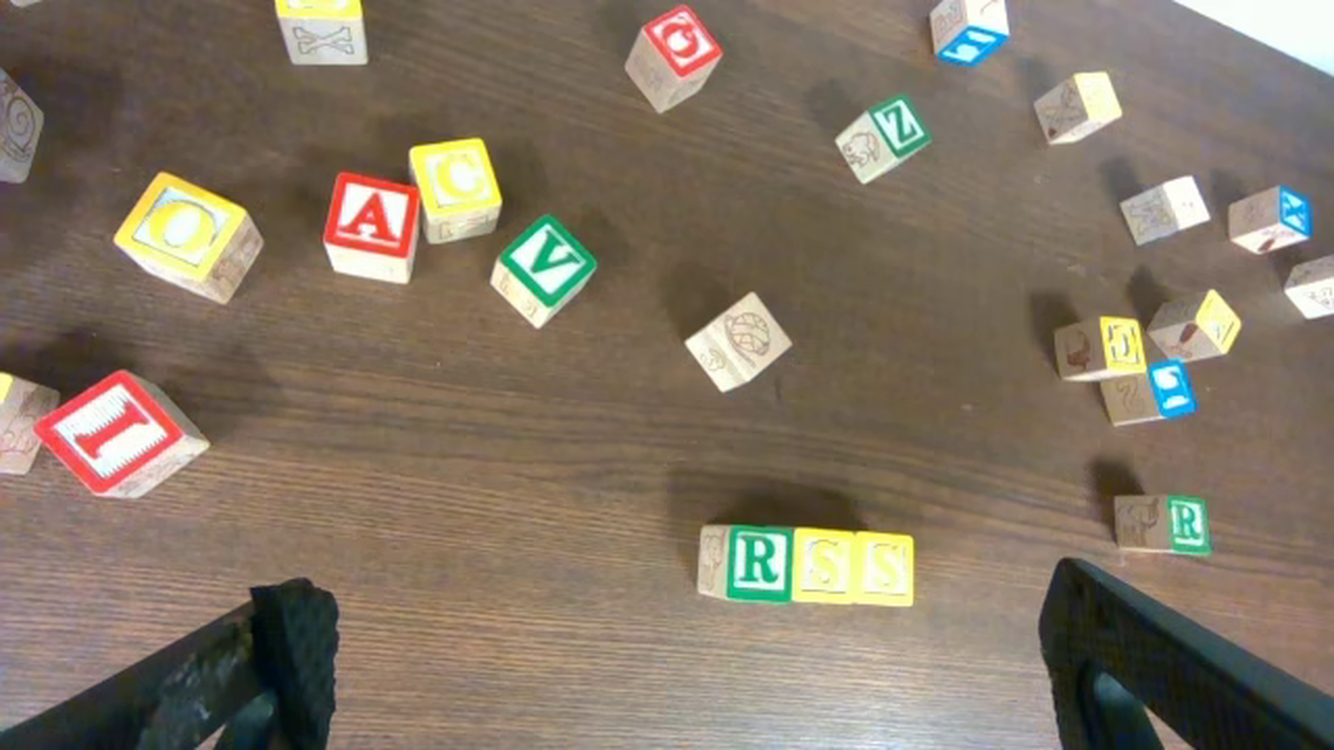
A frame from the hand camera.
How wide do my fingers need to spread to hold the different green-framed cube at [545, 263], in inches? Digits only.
1.5

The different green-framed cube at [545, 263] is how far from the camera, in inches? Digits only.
10.8

